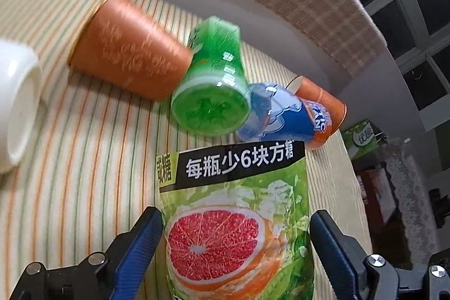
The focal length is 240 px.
**Question:** In a mirrored copy of the camera image, which side of the green bottle at (210, 103) would the orange paper cup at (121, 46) appear on: left or right?
[A] right
[B] left
**Answer:** A

**Question:** If a push sent the orange paper cup sliding away from the green bottle at (210, 103), which direction would it head from the camera's viewpoint, right or left?
[A] left
[B] right
**Answer:** A

**Question:** For a narrow frame that holds only half the photo, right or left, which half should go in so the part of the striped cloth at (82, 183) is included?
[A] right
[B] left
**Answer:** B

**Question:** For a loop over y counting up from 0 in top-left-origin pixel coordinates, which is reached first, the green bottle at (210, 103) or the orange paper cup?
[A] the orange paper cup
[B] the green bottle
**Answer:** A

